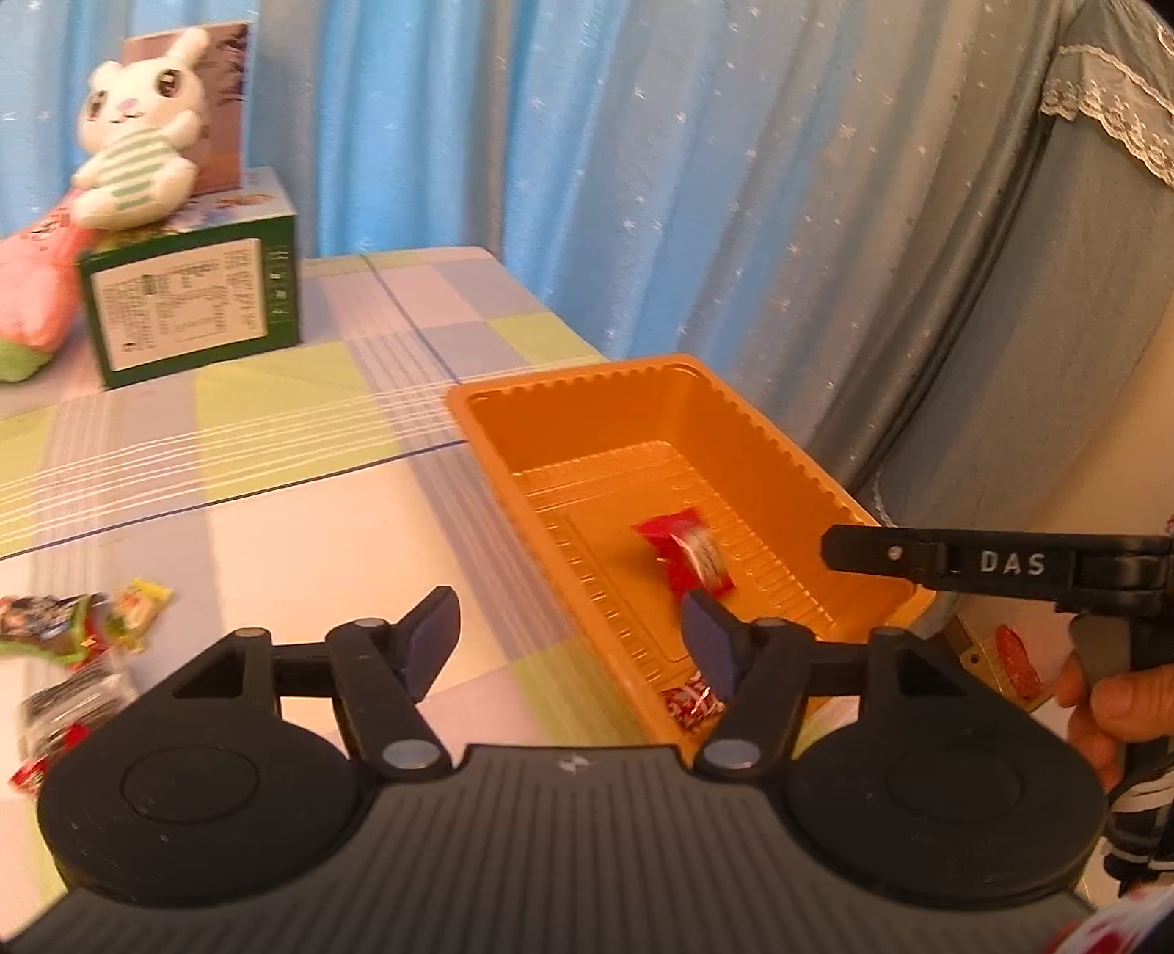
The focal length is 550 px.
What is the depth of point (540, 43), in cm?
57.3
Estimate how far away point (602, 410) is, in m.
0.400
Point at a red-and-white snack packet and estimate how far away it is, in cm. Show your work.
Pixel: (687, 555)
Edges: (664, 569), (714, 539)
Apparent size = sqrt((714 - 664)**2 + (569 - 539)**2) = 58 px
True size ~ 3.5 cm
Depth = focal length * true size / apparent size = 550 * 3.5 / 58 = 33.2 cm
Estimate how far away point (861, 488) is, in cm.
124.3
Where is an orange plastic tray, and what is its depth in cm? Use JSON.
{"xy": [777, 448], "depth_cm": 36.6}
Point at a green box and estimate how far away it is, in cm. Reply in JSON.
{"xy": [194, 307], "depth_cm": 36.5}
